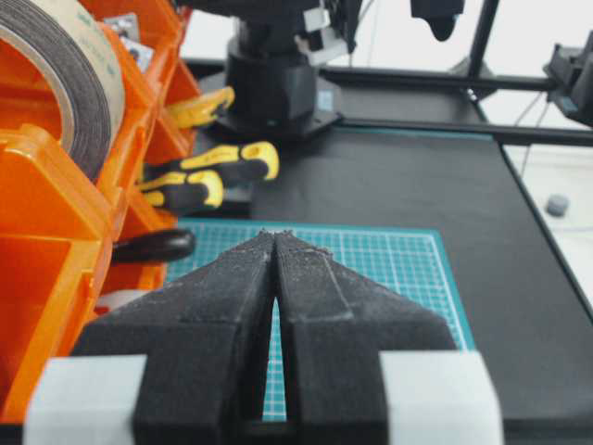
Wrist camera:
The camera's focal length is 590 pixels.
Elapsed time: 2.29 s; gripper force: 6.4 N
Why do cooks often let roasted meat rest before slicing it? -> Resting helps the meat keep more of its juices when it is cut.
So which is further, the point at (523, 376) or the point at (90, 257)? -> The point at (523, 376)
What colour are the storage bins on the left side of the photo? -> Orange.
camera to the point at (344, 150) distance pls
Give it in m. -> 0.741 m
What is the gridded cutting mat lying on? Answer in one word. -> Table
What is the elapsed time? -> 2.29 s
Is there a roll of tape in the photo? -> Yes, there is.
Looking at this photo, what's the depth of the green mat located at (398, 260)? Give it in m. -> 0.583 m
